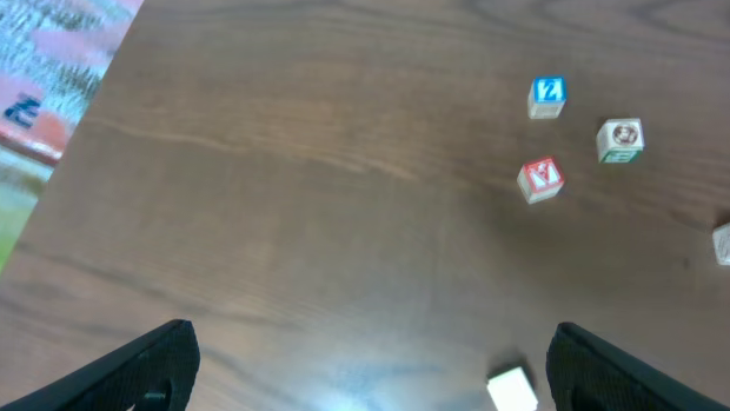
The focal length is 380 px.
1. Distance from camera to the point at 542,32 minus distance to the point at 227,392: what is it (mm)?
Measured from the camera, the point at 542,32 sits behind the point at 227,392 by 59 mm.
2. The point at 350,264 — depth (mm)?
The z-distance from the camera to the point at 350,264 is 408 mm.
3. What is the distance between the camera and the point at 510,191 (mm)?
The point at 510,191 has a depth from the camera of 397 mm.
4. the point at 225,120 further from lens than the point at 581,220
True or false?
true
